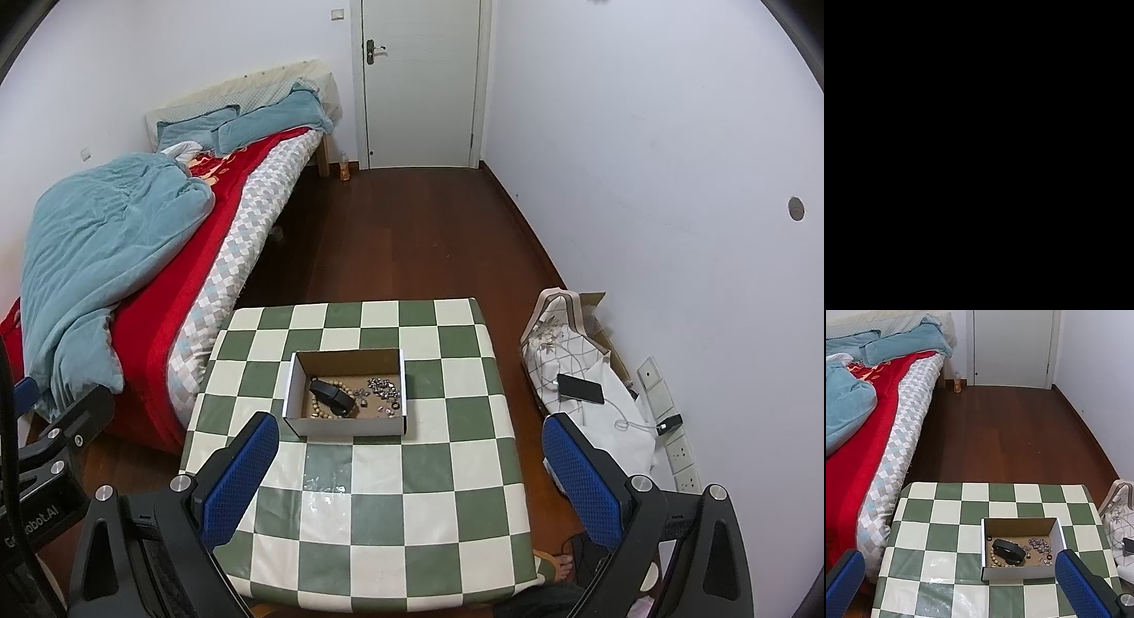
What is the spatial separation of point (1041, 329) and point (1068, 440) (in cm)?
119.8

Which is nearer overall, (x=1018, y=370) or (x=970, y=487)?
(x=970, y=487)

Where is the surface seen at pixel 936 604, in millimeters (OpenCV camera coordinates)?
(-82, 283, 400)

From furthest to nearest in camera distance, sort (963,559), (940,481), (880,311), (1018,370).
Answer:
(1018,370), (880,311), (940,481), (963,559)

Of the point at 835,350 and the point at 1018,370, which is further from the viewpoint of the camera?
the point at 1018,370

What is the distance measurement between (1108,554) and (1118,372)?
1.194m

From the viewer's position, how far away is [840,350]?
5.717 ft

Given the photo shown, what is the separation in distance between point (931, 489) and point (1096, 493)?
1.053 meters

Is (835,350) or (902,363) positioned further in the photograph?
(835,350)

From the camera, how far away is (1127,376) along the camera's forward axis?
109.6 cm

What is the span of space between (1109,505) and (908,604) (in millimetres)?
882

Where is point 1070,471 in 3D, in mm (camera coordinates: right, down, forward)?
(577, 43, 1409)

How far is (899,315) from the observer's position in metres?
1.777

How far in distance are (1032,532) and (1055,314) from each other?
2.211 m

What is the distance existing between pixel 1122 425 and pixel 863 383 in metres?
1.442

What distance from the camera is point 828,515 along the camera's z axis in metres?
0.489

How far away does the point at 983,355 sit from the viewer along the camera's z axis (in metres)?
2.167

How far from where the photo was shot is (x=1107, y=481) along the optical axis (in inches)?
53.62

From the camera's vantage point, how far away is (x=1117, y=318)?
1.050 metres

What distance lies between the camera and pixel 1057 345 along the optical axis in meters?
2.093

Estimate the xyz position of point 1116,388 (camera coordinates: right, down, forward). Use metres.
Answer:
(0.875, -0.489, 1.238)

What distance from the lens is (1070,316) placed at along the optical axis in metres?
1.706

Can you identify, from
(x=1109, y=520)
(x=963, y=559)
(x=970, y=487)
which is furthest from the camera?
(x=1109, y=520)
